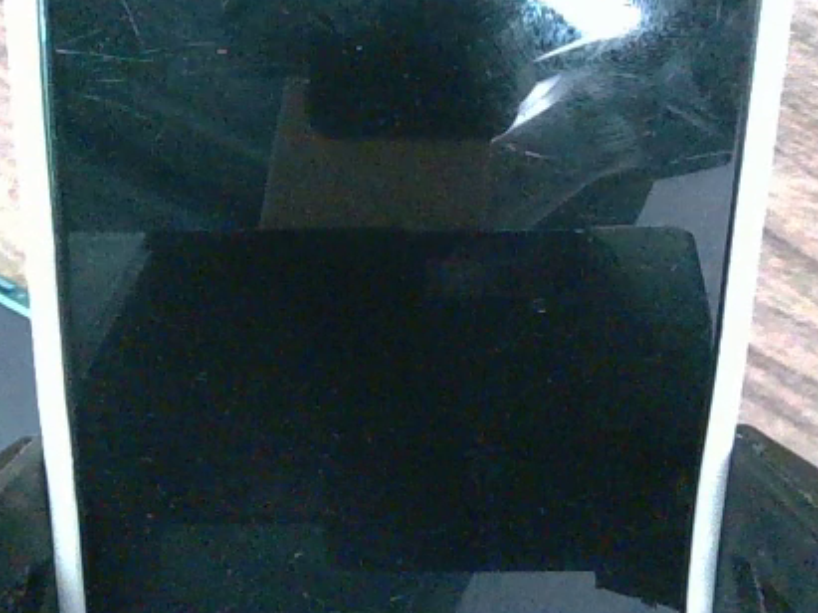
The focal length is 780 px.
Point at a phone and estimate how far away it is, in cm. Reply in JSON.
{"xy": [399, 8], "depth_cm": 7.1}
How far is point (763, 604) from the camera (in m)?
0.080
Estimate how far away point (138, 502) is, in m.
0.081
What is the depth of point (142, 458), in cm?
8.0
